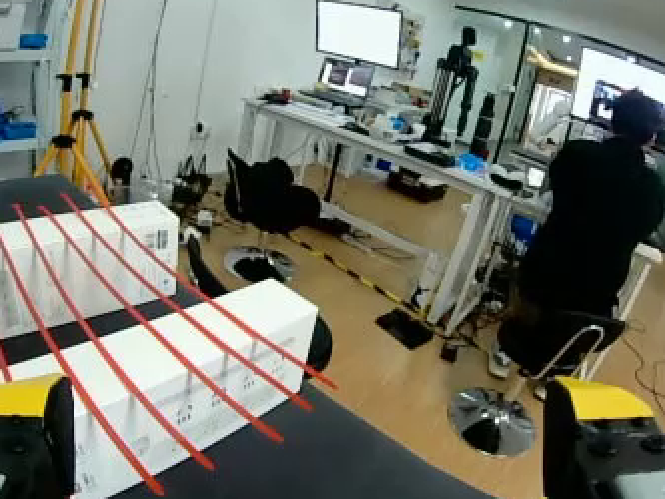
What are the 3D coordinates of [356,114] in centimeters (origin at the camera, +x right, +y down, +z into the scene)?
(14.9, -80.8, 244.5)

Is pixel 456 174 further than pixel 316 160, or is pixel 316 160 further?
pixel 316 160

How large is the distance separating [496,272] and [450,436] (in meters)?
1.370

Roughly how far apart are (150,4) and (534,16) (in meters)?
4.998

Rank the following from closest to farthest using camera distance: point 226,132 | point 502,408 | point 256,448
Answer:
point 256,448 → point 502,408 → point 226,132

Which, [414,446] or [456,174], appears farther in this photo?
[456,174]

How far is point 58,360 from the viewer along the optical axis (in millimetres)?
233

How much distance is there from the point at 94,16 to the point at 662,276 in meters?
5.316

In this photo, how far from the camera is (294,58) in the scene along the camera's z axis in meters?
3.397

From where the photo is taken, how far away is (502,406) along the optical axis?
1.465 meters

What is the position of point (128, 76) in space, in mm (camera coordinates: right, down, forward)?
(-1294, -1075, 2284)

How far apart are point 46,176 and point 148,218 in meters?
0.502

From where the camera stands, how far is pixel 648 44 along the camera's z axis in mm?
3904

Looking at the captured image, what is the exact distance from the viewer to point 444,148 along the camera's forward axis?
6.396 feet

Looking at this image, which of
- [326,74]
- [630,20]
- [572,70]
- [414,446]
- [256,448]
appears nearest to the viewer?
[256,448]

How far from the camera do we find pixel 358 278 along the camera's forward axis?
7.502ft

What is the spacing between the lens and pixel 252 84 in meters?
3.164

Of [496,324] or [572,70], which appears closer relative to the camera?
[496,324]

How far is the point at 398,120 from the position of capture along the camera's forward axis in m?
1.950

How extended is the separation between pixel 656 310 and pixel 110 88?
433.8 centimetres

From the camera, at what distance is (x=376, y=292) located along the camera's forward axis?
2.215 m

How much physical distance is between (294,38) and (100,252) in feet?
11.167

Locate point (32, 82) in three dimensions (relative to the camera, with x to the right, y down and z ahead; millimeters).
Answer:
(-1646, -874, 1745)
